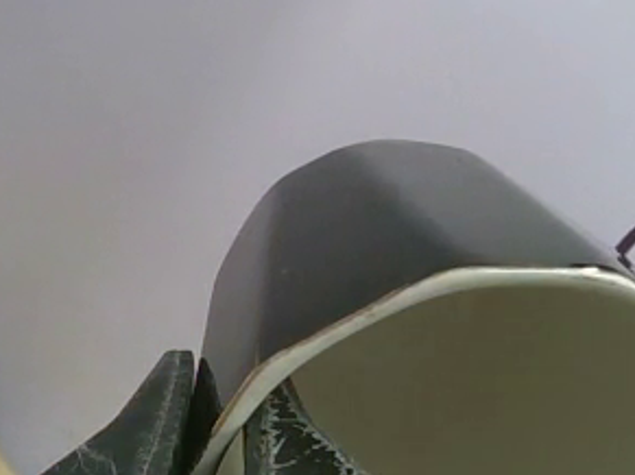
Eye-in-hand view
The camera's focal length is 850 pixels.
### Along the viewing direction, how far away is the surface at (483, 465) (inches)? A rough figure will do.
About 6 inches

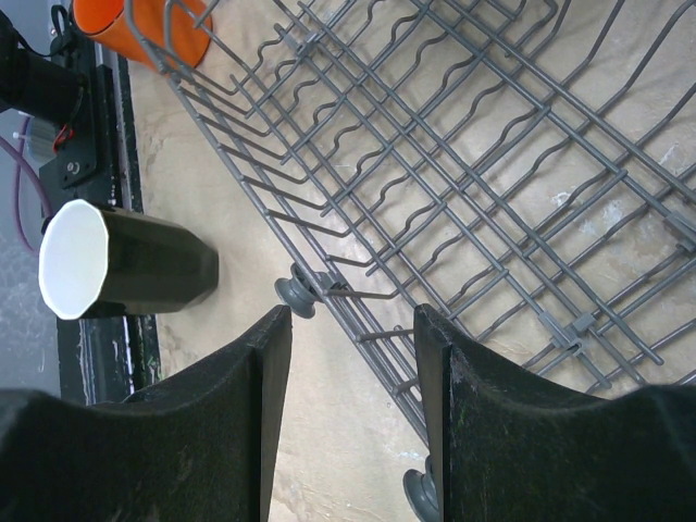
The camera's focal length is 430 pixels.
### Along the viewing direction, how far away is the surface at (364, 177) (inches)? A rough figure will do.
About 13 inches

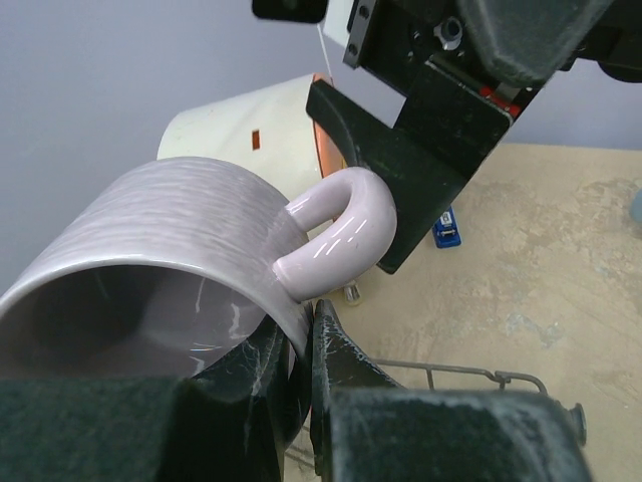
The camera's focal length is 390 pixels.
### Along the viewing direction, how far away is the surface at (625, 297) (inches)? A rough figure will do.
About 17 inches

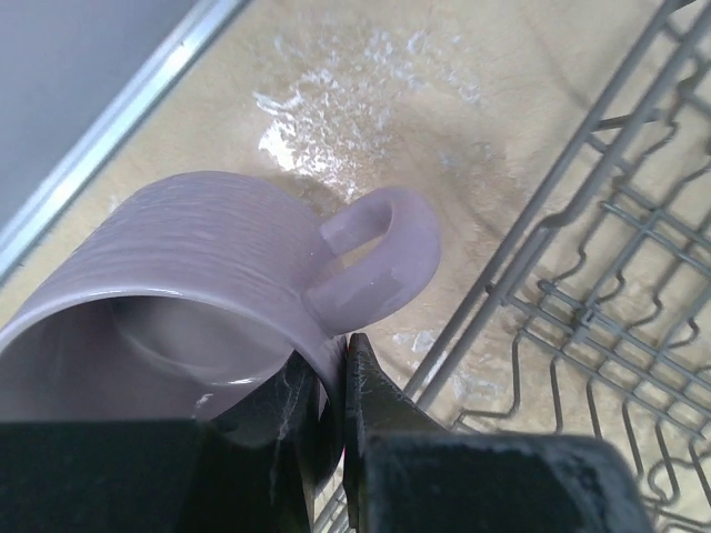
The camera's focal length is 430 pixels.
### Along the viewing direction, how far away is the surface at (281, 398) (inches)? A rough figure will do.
About 4 inches

